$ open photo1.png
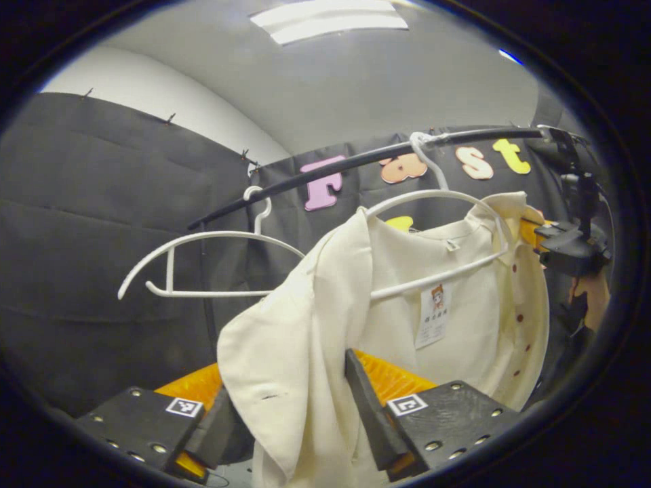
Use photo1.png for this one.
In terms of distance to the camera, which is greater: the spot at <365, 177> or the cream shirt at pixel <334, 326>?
The spot at <365, 177>

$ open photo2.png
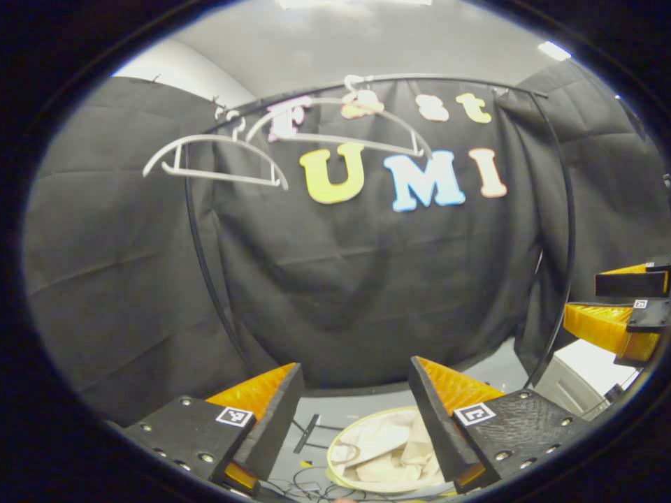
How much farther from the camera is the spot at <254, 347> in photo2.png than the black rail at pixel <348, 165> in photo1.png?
71.6 cm

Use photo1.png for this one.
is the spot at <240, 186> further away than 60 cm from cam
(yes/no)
Yes

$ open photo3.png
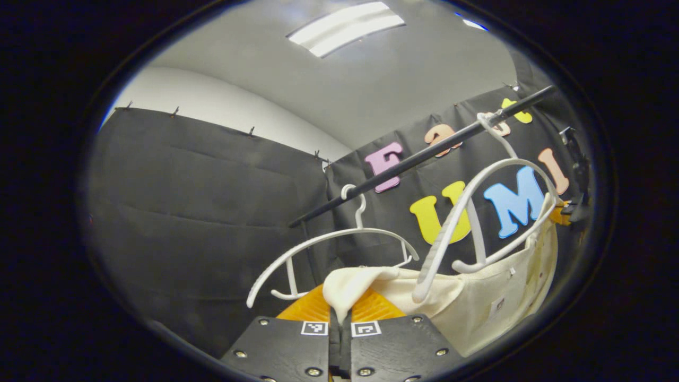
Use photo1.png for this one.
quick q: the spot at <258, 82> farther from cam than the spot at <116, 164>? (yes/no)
Yes

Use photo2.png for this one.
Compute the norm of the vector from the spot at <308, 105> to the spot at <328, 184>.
59.8 cm

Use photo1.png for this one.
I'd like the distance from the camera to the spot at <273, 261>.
96.2 cm

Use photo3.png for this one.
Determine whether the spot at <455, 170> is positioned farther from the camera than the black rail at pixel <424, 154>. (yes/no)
Yes

